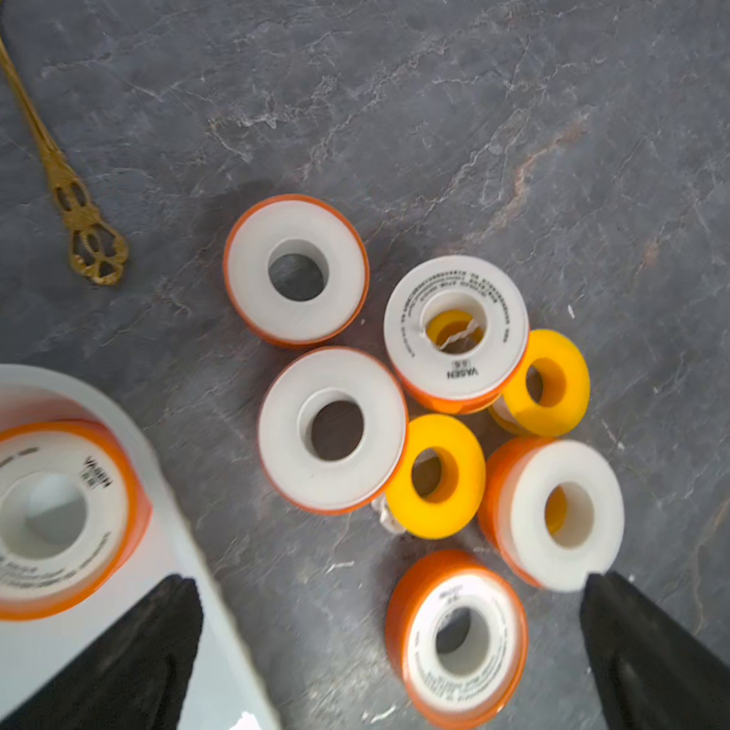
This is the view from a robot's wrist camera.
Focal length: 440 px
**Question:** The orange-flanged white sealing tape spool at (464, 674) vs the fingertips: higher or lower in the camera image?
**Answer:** The orange-flanged white sealing tape spool at (464, 674) is lower in the camera image.

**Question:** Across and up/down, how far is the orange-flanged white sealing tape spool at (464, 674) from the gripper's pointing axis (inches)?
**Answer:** Move the gripper 1.5 inches to the right and 5.9 inches down.

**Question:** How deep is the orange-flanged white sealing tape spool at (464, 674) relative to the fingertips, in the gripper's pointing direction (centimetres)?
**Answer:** Something like 6.4 centimetres.

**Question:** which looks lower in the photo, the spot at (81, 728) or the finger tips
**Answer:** In the photo, the spot at (81, 728) appears lower than the finger tips.

